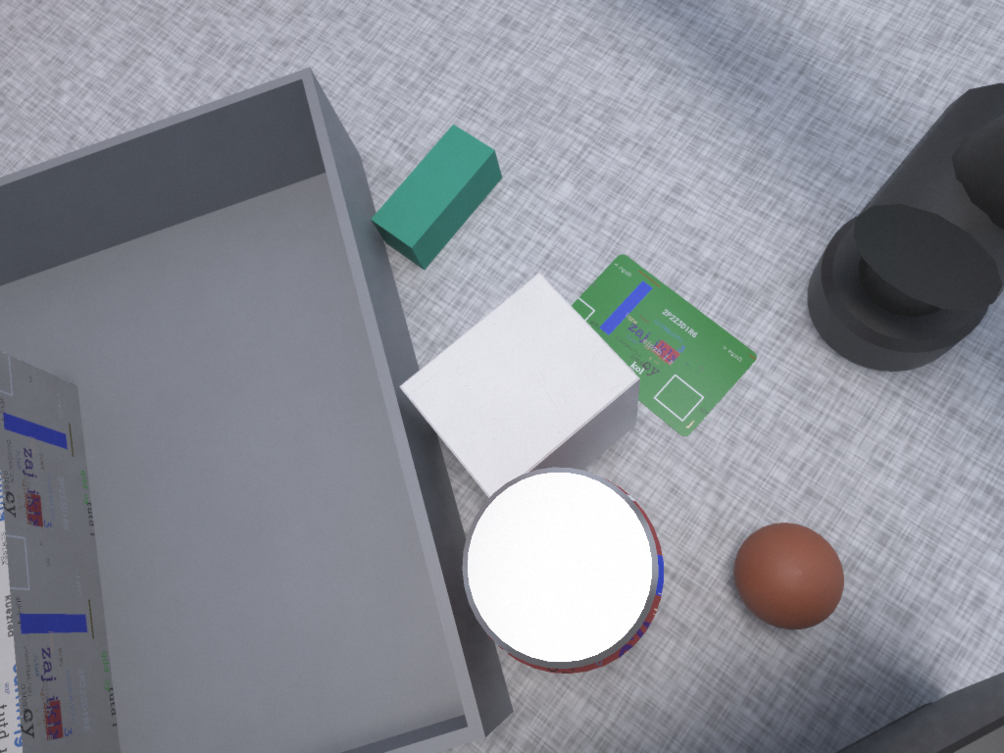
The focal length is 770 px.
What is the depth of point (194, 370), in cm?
40.7
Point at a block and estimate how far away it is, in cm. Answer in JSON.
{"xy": [438, 196], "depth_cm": 38.9}
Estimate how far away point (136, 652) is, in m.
0.368
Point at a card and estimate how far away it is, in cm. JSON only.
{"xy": [664, 343], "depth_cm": 37.6}
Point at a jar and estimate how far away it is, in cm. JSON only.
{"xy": [563, 570], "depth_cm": 23.4}
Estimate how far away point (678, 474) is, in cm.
35.8
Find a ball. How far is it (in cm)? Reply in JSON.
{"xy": [788, 576], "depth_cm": 29.9}
